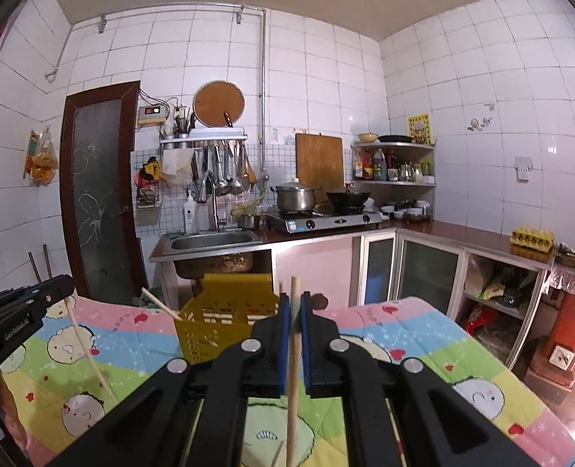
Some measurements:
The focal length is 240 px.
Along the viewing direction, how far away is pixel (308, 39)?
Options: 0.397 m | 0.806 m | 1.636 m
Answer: 1.636 m
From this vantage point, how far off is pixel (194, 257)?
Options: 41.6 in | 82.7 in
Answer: 41.6 in
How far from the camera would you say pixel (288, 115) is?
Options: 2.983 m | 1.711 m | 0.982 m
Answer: 1.711 m
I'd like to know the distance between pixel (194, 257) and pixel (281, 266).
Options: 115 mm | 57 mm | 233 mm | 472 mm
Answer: 472 mm
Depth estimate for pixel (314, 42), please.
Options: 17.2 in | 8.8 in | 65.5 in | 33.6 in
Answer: 65.5 in
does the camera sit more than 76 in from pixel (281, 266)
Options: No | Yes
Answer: No
